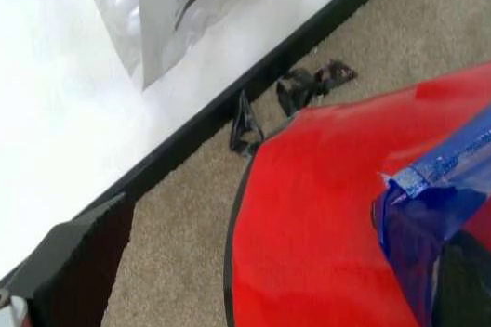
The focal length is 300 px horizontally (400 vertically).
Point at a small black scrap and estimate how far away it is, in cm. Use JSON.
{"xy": [298, 85], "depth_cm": 50.0}
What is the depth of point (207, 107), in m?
0.425
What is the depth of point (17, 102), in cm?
27.4
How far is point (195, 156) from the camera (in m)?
0.472
